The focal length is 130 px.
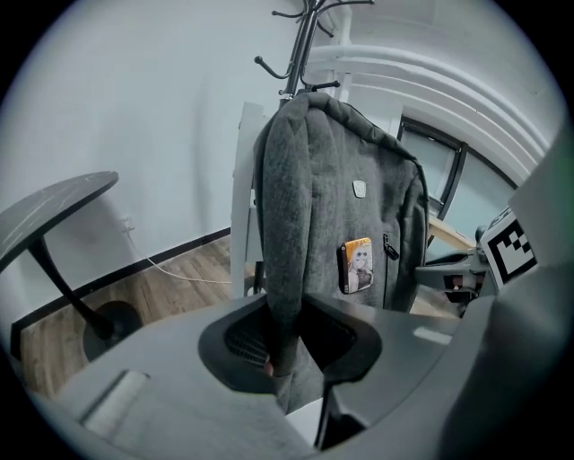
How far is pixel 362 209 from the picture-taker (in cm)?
15.3

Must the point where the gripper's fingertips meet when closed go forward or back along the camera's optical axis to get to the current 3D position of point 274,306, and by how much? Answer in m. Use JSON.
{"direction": "back", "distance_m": 0.028}

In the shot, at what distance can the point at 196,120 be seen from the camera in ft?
2.117

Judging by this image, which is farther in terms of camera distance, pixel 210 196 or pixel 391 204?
pixel 210 196

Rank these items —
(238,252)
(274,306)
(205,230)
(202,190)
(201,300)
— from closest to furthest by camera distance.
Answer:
(274,306) < (238,252) < (201,300) < (202,190) < (205,230)

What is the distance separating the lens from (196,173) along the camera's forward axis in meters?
0.833

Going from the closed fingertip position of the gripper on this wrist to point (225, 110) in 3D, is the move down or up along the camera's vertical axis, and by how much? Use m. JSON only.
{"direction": "up", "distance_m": 0.913}

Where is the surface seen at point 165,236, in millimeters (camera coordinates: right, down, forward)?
(-903, 64, 813)

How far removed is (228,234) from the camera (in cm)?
131.2

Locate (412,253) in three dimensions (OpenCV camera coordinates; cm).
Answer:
(19.8, 4.0, 16.6)

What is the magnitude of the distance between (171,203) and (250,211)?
95.5cm

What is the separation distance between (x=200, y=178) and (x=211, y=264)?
0.657 meters

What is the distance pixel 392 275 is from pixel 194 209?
1185mm

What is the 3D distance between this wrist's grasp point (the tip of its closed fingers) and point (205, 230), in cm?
122.7

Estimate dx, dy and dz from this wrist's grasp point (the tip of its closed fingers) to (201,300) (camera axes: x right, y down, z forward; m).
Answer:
(-0.532, 0.392, 0.586)

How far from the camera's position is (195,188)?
86.9 centimetres

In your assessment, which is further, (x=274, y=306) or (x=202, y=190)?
(x=202, y=190)

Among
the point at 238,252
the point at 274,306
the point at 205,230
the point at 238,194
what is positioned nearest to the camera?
the point at 274,306

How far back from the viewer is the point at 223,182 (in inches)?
41.30

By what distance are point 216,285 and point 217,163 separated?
0.892 meters

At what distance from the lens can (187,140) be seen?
0.670m

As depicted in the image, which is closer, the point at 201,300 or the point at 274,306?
the point at 274,306

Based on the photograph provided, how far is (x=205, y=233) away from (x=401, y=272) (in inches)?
51.33

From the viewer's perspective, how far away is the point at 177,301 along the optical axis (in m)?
0.635

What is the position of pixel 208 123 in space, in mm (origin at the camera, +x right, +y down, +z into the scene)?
(-533, -718, 714)

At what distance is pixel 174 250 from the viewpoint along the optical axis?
2.934ft

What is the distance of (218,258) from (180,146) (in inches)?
33.68
